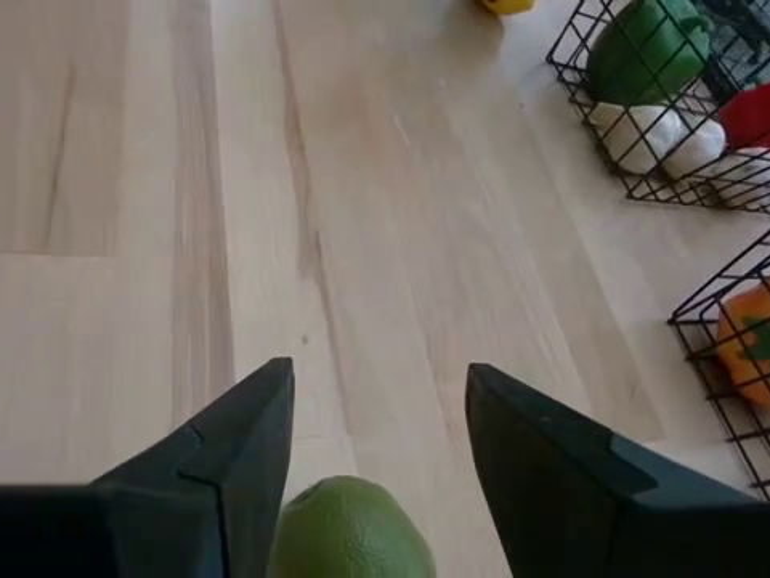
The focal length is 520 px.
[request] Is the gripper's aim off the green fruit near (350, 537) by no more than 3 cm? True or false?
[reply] False
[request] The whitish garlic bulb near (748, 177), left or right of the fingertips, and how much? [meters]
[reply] Right: 0.32 m
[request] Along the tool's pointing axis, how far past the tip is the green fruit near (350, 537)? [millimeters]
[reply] 26 mm
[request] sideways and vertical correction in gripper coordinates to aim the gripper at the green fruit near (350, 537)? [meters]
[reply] Left: 0.01 m, down: 0.07 m
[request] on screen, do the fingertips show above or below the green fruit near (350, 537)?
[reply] Above
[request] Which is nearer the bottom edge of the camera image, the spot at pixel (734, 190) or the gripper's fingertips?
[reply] The gripper's fingertips
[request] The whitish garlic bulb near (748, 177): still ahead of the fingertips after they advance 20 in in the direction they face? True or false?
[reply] False
